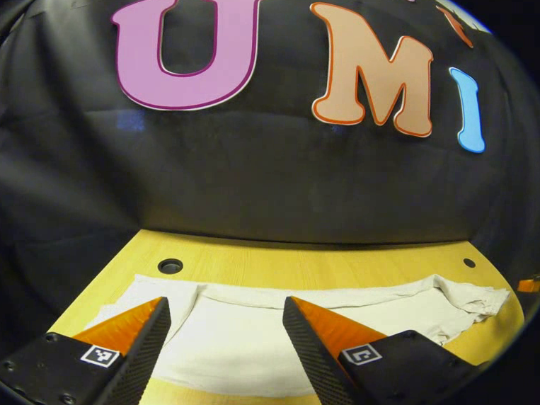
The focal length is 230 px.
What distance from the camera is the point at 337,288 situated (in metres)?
0.408

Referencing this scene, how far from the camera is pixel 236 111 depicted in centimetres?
35.7

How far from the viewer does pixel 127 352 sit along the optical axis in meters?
0.063

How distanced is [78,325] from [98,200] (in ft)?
1.069

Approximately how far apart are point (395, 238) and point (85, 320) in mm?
715

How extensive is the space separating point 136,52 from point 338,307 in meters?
0.636

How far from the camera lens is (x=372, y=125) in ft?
1.254

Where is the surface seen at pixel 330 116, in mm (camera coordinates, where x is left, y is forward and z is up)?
(-114, 368, 171)

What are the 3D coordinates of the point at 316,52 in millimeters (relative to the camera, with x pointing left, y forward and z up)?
(-93, 301, 285)

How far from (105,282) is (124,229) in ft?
0.618

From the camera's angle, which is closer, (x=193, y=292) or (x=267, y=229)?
(x=193, y=292)

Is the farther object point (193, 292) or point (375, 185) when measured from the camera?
point (375, 185)

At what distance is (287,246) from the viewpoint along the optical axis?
1.726 ft

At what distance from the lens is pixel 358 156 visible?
41.6 centimetres

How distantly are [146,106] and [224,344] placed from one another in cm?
47.0

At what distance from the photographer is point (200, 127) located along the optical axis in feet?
1.213

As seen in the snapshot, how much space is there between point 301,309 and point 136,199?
17.95 inches

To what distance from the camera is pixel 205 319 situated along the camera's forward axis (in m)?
0.298

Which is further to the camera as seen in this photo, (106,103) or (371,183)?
(371,183)

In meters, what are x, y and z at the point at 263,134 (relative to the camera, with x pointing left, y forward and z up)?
(0.008, 0.383, 0.136)

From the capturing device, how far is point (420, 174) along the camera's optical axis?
0.452 meters
